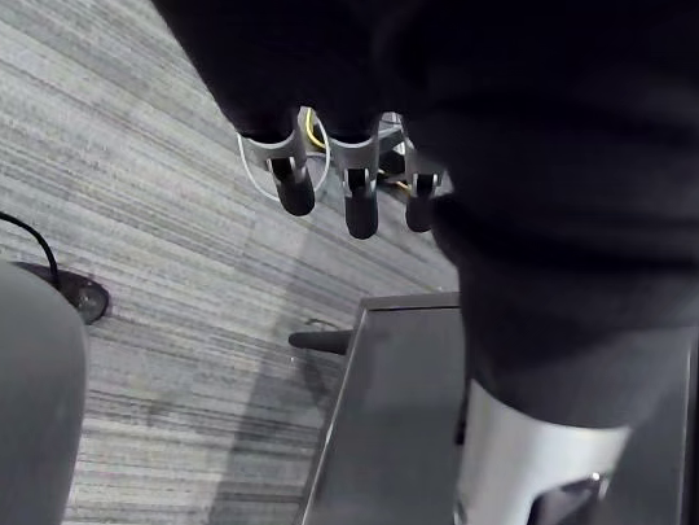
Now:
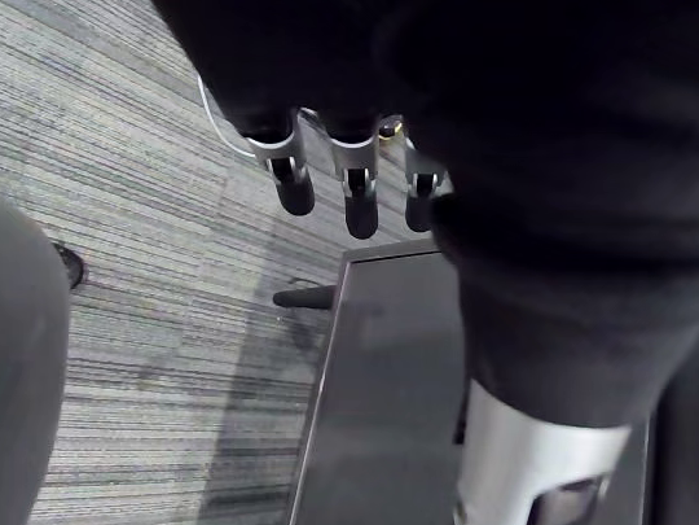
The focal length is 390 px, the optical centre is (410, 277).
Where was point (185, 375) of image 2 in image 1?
[194, 412]
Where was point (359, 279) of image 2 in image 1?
[375, 328]
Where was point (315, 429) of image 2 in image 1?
[319, 480]
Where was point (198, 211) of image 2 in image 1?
[225, 251]
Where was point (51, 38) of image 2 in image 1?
[104, 88]
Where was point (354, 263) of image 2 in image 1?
[371, 311]
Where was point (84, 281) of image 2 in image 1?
[108, 314]
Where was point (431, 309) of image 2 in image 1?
[444, 366]
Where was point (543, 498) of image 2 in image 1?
on the gripper
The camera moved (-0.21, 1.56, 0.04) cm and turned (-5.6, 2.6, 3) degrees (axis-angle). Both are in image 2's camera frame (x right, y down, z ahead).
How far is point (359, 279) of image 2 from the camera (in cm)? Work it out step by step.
Same point in image 1: (375, 328)
Lens distortion: small
With the camera's turn undone = (375, 328) rotated by (5.6, -2.6, -3) degrees = (359, 292)
Shift in y = 292 - 279 = 13 px
Pixels from centre = 292 - 277 = 15 px
Depth = (focal length * move down - pixels from centre * move ahead) / shift = (390 * 1.56 - 15 * 0.04) / 13 = (608.4 - 0.6) / 13 = 607.8 / 13 = 46.8 cm
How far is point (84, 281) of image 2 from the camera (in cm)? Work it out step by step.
Same point in image 1: (108, 314)
Lens distortion: small
With the camera's turn undone = (108, 314) rotated by (5.6, -2.6, -3) degrees = (82, 293)
Shift in y = 293 - 281 = 12 px
Pixels from centre = 293 - 277 = 16 px
Depth = (focal length * move down - pixels from centre * move ahead) / shift = (390 * 1.56 - 16 * 0.04) / 12 = (608.4 - 0.64) / 12 = 607.76 / 12 = 50.6 cm
